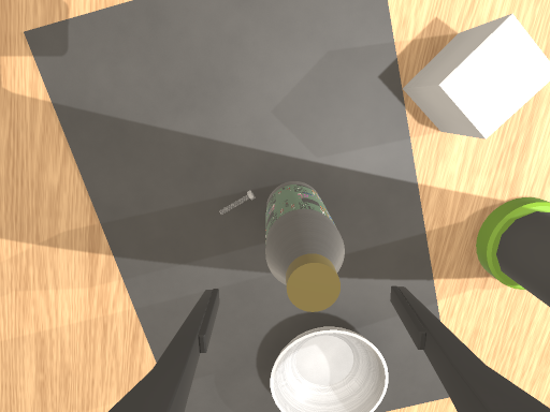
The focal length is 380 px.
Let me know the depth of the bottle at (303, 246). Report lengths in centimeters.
23.0 centimeters
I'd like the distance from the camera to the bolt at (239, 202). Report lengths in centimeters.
36.1 centimeters
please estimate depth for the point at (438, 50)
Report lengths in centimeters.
33.7 centimeters
